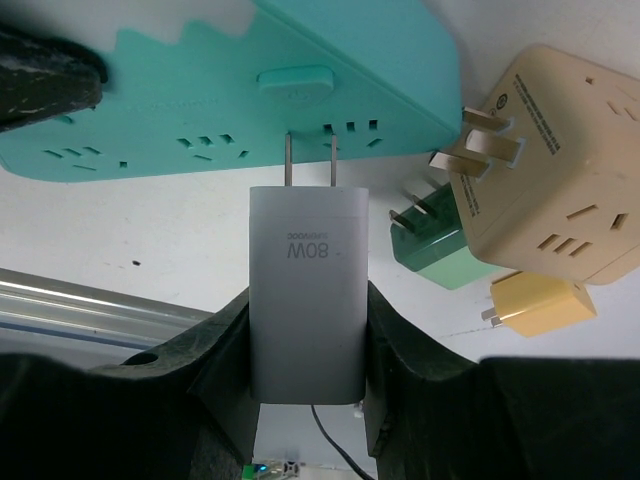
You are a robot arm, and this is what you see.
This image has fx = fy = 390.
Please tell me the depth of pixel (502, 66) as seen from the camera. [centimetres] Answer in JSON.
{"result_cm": 13.6}

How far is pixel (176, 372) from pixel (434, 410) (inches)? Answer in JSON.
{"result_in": 1.6}

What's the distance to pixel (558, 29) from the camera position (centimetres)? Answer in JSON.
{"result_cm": 12.7}

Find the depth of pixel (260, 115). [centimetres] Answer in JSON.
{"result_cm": 10.1}

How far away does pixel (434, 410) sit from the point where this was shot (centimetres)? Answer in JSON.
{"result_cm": 4.8}

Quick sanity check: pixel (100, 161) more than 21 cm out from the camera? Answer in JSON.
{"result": false}

